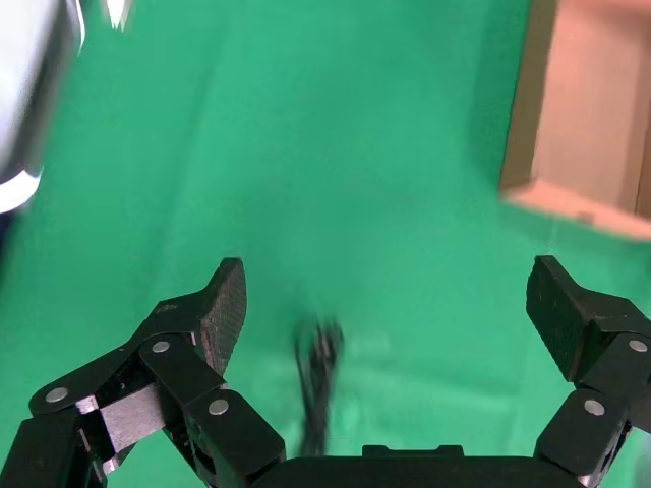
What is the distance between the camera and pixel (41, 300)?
323mm
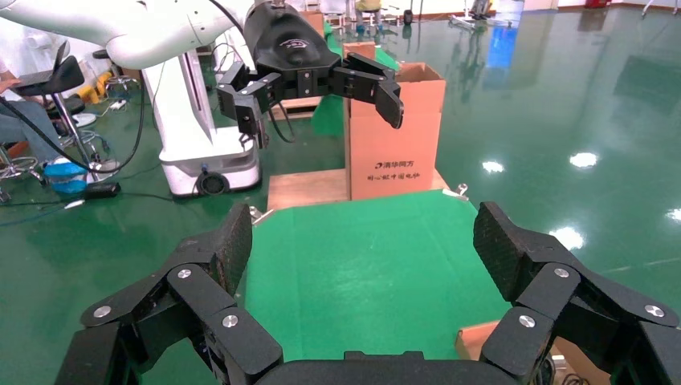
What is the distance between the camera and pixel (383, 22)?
5087mm
